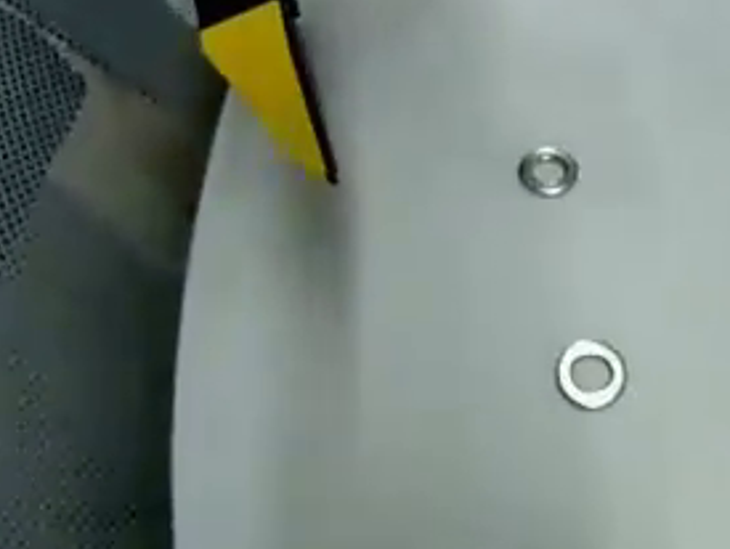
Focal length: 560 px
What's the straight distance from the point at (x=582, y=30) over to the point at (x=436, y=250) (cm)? 11.9 cm
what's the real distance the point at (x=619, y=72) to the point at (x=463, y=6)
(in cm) 7.8 cm
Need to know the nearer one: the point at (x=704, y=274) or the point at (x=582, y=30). the point at (x=704, y=274)
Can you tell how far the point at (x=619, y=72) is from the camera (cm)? 18.9 cm
